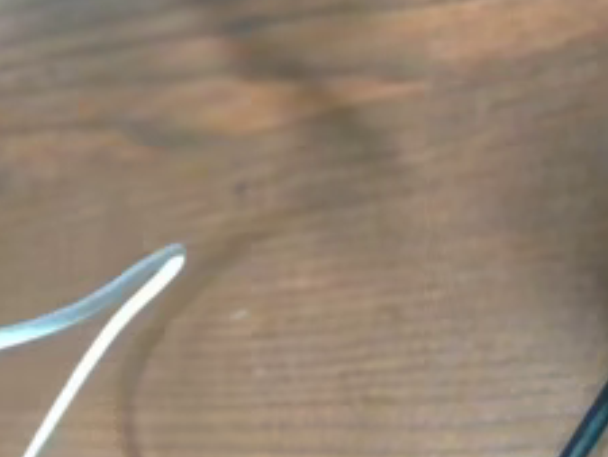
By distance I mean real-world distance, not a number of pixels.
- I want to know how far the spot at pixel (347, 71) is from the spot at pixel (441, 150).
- 1.5 inches.
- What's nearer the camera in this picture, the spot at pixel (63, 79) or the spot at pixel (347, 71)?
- The spot at pixel (347, 71).
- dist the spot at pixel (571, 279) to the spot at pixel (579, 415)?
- 1.1 inches.
